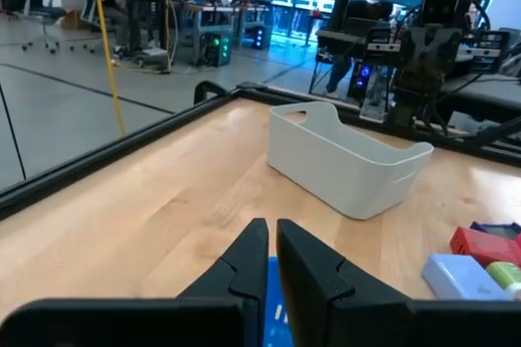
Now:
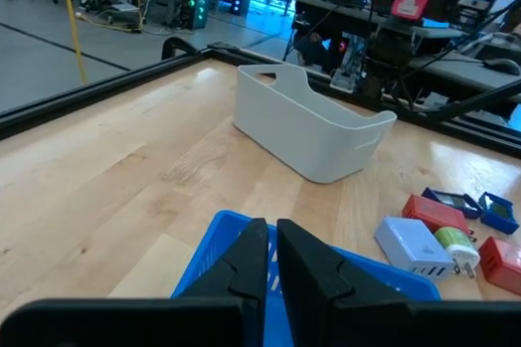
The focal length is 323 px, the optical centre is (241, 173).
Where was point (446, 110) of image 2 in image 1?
[485, 135]
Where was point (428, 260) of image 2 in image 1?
[484, 298]
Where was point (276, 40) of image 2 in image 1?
[300, 70]
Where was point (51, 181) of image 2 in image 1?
[102, 229]
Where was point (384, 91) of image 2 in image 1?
[416, 119]
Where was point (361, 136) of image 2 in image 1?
[398, 171]
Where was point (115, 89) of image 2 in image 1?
[154, 136]
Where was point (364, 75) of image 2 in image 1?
[393, 104]
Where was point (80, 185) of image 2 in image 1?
[128, 232]
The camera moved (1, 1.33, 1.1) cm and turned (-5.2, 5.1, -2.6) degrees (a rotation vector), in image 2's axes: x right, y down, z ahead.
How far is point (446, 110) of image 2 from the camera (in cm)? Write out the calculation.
Same point in image 1: (485, 135)
Lens distortion: small
With the camera's turn undone = (485, 135) rotated by (5.2, -5.1, 2.6) degrees = (447, 118)
Shift in y = 118 − 110 = 8 px, too small to triangulate
Estimated depth ≈ 68.0 cm
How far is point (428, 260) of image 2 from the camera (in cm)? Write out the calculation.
Same point in image 1: (484, 298)
Lens distortion: small
With the camera's turn undone = (484, 298) rotated by (5.2, -5.1, 2.6) degrees = (431, 268)
Shift in y = 268 − 260 = 8 px, too small to triangulate
Estimated depth ≈ 28.8 cm
